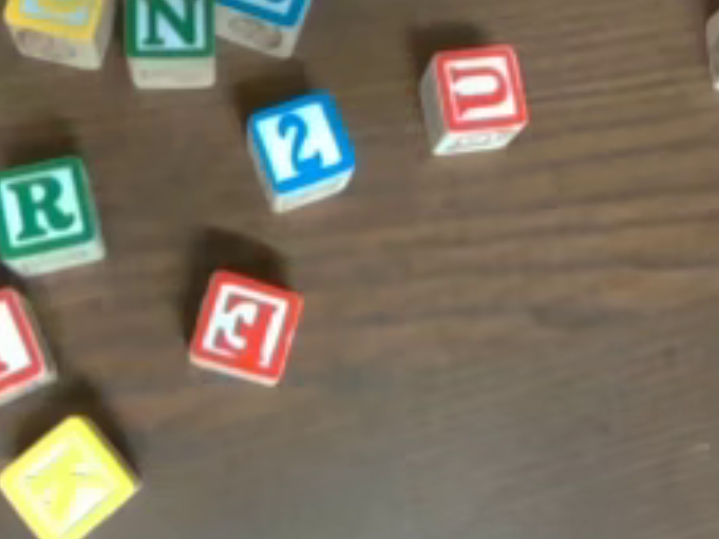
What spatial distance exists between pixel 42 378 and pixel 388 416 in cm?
11.6

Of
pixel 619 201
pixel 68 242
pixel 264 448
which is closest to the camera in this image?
pixel 68 242

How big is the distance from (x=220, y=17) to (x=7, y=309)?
12.3 centimetres

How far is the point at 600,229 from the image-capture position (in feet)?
1.276

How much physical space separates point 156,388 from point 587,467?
0.506 ft

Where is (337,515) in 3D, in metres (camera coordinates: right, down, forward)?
(-0.007, 0.083, 0.360)

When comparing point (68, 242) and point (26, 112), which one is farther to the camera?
point (26, 112)

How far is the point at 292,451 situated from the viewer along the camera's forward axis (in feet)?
1.187

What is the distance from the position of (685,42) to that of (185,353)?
0.760ft

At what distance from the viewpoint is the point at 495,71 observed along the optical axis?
36.2 centimetres

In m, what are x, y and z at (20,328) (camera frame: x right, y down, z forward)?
(-0.104, 0.018, 0.328)

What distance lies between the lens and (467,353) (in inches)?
14.76

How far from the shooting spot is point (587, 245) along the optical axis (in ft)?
1.270

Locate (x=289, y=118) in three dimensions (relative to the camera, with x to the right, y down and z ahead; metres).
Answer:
(-0.023, -0.051, 0.349)

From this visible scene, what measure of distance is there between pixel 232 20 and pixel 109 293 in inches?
4.10

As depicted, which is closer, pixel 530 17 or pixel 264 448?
pixel 264 448

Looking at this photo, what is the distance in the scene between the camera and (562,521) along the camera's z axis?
37.0 cm

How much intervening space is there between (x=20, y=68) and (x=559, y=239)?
207 mm

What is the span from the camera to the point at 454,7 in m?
0.397

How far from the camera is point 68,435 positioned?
326 mm

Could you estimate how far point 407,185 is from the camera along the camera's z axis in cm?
38.2

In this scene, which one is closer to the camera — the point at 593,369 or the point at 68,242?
the point at 68,242

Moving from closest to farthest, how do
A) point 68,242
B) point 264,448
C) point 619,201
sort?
point 68,242 < point 264,448 < point 619,201
